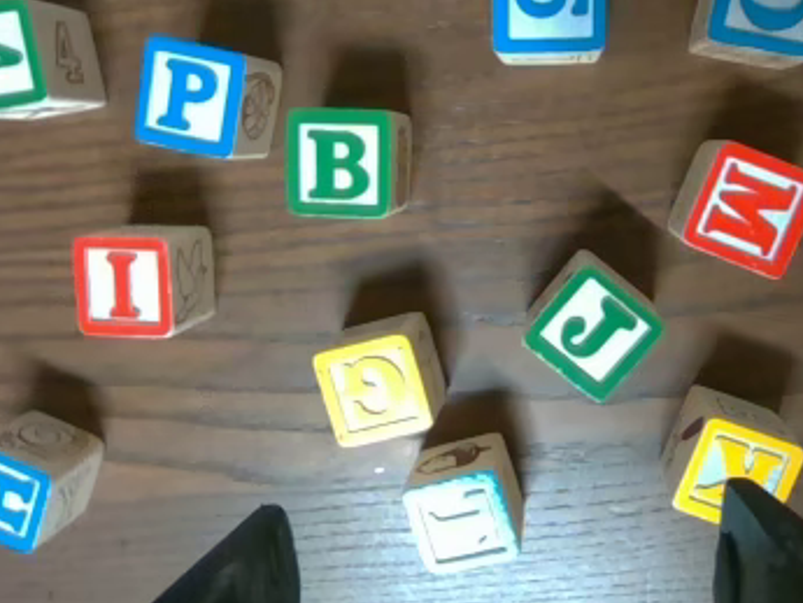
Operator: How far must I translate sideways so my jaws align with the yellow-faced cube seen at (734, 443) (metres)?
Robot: 0.070 m to the right
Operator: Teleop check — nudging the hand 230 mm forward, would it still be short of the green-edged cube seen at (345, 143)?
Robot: no
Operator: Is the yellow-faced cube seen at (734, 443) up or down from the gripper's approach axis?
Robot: down
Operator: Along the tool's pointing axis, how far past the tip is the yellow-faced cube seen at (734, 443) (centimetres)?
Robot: 10.6 cm
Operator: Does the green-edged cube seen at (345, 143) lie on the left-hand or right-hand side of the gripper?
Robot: left
